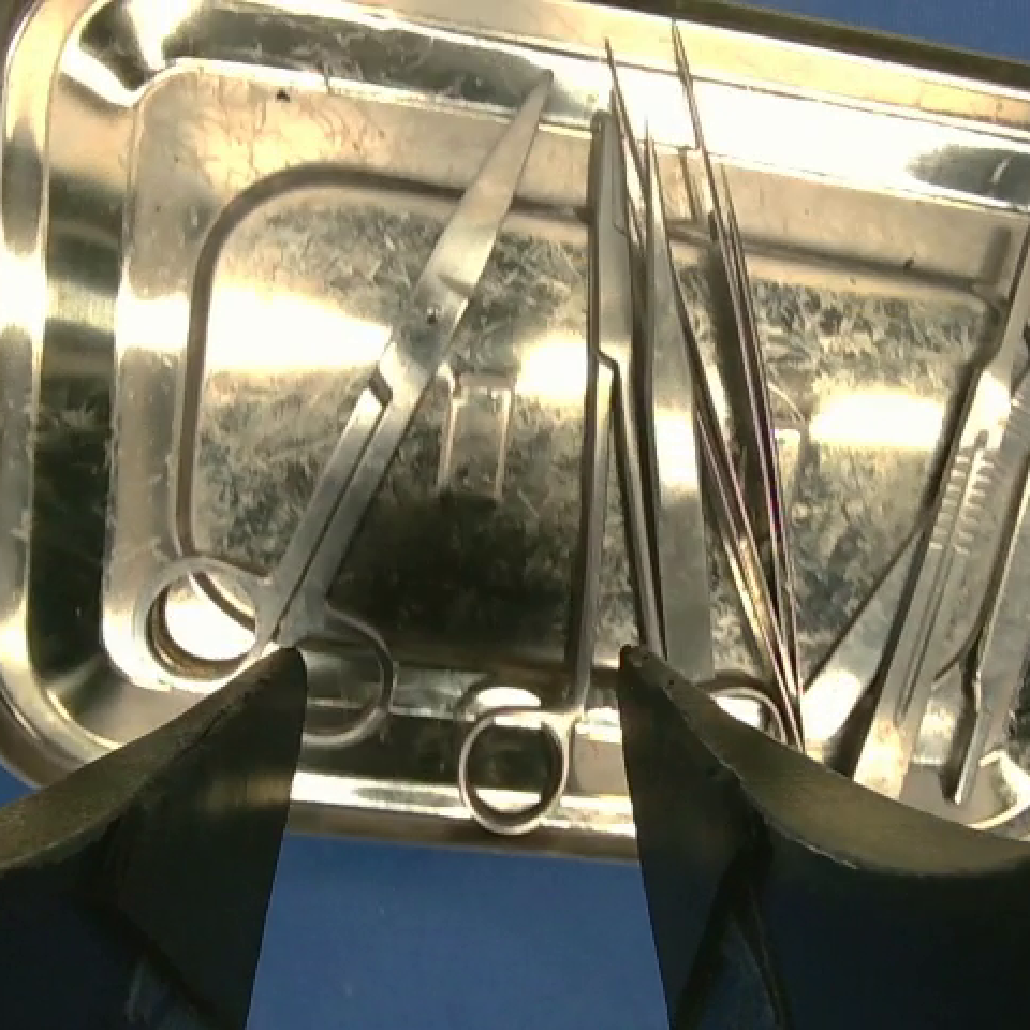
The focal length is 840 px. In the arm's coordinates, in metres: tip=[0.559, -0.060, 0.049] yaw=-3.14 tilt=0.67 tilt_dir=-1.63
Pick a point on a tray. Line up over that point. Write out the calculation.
Tray: pixel (211, 187)
Going straight down, the gripper lands at: (461, 620)
Offset right in the image: about -0.047 m
Offset up in the image: about 0.083 m
Image right, in the arm's axes = (cos(yaw), sin(yaw)) = (cos(-3.14), sin(-3.14)) = (-1.000, -0.002)
Image up, in the arm's axes = (-sin(yaw), cos(yaw)) = (0.002, -1.000)
Move = offset right * image right + offset up * image up = -0.047 * (-1.000, -0.002) + 0.083 * (0.002, -1.000) = (0.047, -0.083) m
New position = tip + move = (0.559, -0.060) + (0.047, -0.083) = (0.606, -0.143) m
Distance to move = sqrt(0.047^2 + (-0.083)^2) = 0.095 m
Lined up to begin with (within 0.02 m)? 0.095 >= 0.02, so no
